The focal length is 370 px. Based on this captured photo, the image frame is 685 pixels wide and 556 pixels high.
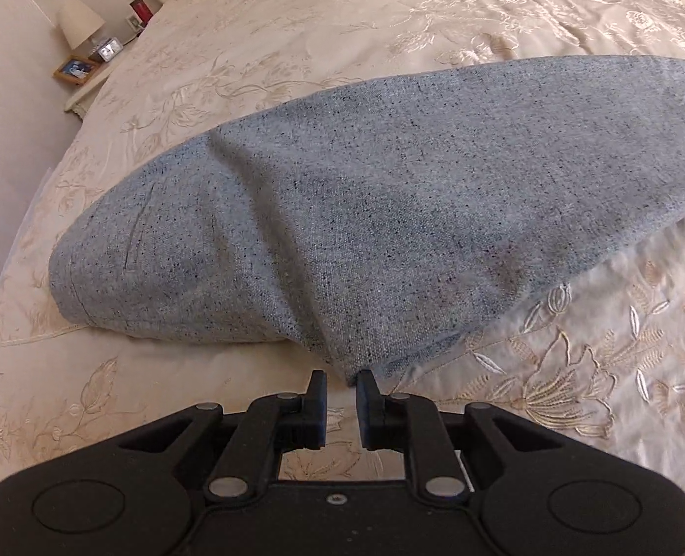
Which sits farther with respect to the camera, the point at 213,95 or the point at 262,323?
the point at 213,95

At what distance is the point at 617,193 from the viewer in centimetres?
17.9

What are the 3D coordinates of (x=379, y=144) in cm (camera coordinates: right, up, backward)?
(2.6, 9.3, -24.1)

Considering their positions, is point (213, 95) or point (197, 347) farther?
point (213, 95)

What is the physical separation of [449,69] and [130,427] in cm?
38.2

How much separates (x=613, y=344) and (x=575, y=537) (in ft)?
0.479

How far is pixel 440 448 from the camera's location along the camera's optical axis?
0.232ft

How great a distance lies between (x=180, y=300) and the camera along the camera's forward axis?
0.215 m

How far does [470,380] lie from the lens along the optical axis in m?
0.158

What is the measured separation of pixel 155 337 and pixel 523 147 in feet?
0.945

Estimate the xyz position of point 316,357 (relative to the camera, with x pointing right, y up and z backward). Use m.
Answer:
(-0.014, -0.043, -0.193)

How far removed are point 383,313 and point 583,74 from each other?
11.38 inches

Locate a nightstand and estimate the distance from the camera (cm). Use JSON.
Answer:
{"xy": [83, 103], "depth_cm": 120.9}

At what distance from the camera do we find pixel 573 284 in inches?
6.68

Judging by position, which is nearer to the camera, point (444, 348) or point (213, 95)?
point (444, 348)

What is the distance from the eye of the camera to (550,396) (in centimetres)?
14.4

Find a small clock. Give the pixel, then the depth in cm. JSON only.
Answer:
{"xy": [110, 48], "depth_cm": 116.8}

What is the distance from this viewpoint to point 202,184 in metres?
0.244

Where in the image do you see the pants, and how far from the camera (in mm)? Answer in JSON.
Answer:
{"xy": [359, 208], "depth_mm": 205}

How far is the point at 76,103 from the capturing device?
1183 millimetres

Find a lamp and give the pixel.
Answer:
(81,19)
